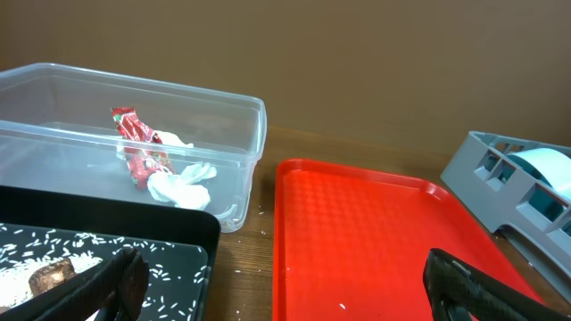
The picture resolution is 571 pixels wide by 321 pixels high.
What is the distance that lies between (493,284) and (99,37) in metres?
0.651

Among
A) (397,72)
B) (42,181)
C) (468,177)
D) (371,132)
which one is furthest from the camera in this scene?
(371,132)

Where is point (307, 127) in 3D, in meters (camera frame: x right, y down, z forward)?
(0.046, -0.072, 0.628)

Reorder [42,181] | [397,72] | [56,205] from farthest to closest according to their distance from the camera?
[397,72] > [42,181] > [56,205]

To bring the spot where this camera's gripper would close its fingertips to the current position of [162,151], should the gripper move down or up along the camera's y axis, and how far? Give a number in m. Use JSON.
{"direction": "up", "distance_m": 0.043}

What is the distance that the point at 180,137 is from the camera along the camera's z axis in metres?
0.453

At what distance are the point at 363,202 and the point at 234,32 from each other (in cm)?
37.6

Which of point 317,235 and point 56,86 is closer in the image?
point 317,235

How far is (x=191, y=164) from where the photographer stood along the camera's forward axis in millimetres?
282

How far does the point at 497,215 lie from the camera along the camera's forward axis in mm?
431

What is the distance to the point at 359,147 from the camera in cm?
61.0

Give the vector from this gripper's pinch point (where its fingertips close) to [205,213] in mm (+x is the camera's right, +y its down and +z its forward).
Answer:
(-79, 18, 193)

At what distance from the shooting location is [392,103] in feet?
1.985

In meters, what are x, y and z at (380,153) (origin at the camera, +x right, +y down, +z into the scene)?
(0.197, -0.016, 0.604)

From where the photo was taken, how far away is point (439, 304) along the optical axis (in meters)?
0.086

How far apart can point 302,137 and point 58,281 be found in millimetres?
450

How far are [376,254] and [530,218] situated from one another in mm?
227

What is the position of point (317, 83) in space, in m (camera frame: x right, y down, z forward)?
(0.062, -0.156, 0.579)

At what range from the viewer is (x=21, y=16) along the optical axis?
50.1cm

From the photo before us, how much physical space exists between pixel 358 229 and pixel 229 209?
0.550 ft

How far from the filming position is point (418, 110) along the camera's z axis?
2.013 feet

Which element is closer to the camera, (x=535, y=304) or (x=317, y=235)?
(x=535, y=304)

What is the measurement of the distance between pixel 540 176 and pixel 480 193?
0.296ft

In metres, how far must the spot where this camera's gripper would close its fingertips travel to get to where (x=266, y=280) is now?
0.212

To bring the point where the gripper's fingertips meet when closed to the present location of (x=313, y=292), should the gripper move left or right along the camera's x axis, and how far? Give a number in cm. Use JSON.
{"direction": "right", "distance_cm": 2.8}

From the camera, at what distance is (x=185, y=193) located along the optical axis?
12.98 inches

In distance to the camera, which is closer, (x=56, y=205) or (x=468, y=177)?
(x=56, y=205)
